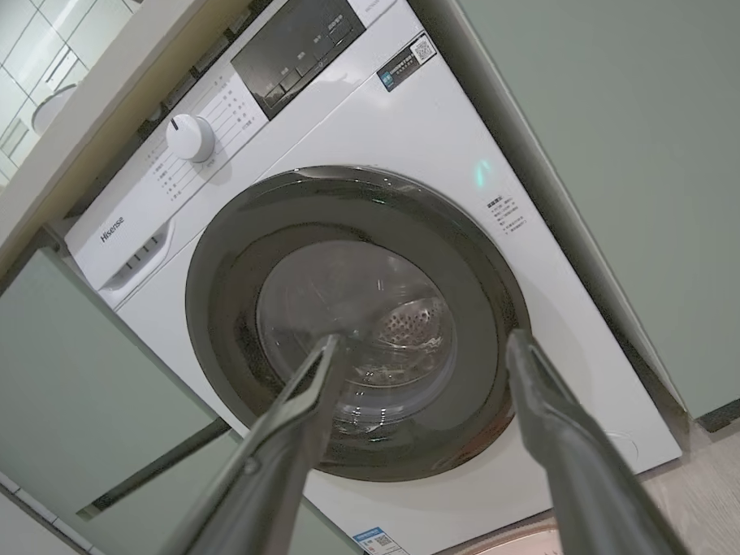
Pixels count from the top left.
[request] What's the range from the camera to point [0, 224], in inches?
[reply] 25.1 inches.
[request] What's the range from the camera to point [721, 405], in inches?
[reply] 19.9 inches.
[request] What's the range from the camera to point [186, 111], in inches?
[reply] 20.7 inches.
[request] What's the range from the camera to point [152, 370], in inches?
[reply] 26.5 inches.
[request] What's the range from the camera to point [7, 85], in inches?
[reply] 46.5 inches.
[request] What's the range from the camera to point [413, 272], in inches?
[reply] 21.2 inches.
